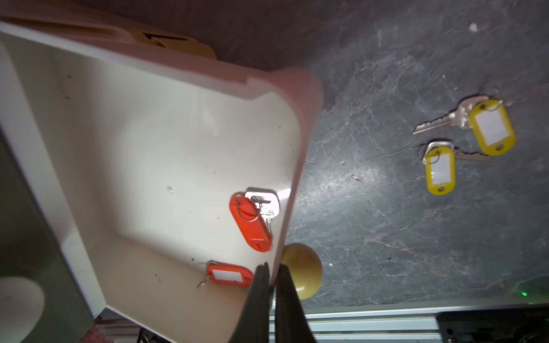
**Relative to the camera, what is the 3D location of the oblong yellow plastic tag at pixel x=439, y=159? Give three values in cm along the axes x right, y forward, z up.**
(15.6, 17.9, 0.8)

